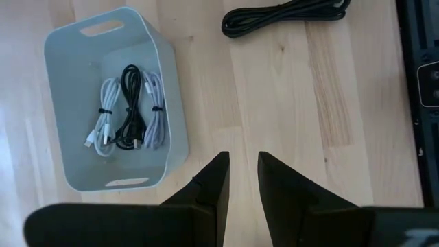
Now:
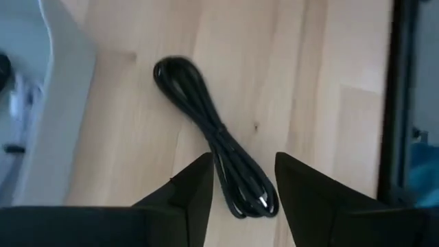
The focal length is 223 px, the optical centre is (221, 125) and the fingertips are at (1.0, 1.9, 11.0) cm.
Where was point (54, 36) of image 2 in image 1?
[155, 41]
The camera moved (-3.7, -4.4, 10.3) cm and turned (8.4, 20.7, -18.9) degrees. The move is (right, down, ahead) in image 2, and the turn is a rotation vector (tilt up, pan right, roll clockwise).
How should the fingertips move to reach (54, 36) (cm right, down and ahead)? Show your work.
Match in image 1: (155, 41)
Lens distortion: small
Corrected for the turn = (155, 41) rotated by (-8.4, -20.7, 18.9) degrees = (92, 33)
Disparity in x = 92 - 54 = 38 px
Pixels from centre = 92 - 221 = -129 px
Depth = (focal length * move right - pixels from centre * move ahead) / disparity = (223 * (-3.7) - (-129) * 10.3) / 38 = (-825.1 - (-1328.7)) / 38 = 503.6 / 38 = 13.3 cm
Right of the camera: about -10.1 cm
Down from the camera: about -5.4 cm
Offset = (right, down, depth) - fingertips = (-10.1, -5.4, 13.3) - (1.0, 1.9, 11.0) = (-11.1, -7.3, 2.3) cm
Between the fingers? no
